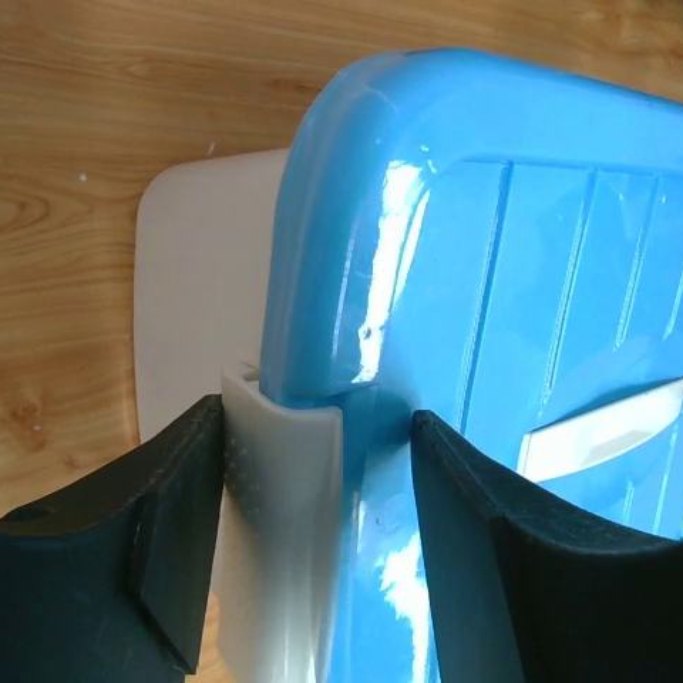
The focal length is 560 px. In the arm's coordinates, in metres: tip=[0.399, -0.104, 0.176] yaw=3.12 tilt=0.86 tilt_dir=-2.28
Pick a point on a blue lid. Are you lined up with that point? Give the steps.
Blue lid: pixel (517, 245)
Where the gripper would land, going straight down: (321, 415)
Offset right in the picture ≈ 0.050 m
Offset up in the picture ≈ 0.046 m
Picture right, in the arm's axes = (cos(yaw), sin(yaw)) = (cos(3.12), sin(3.12)) = (-1.000, 0.022)
Picture up, in the arm's axes = (-sin(yaw), cos(yaw)) = (-0.022, -1.000)
Move = offset right × picture right + offset up × picture up = 0.050 × (-1.000, 0.022) + 0.046 × (-0.022, -1.000) = (-0.051, -0.045) m
Goal = tip + move = (0.399, -0.104) + (-0.051, -0.045) = (0.348, -0.149) m
Length of the move = √((-0.051)² + (-0.045)²) = 0.068 m
Lined up (within 0.02 m)? 0.068 ≥ 0.02, so no
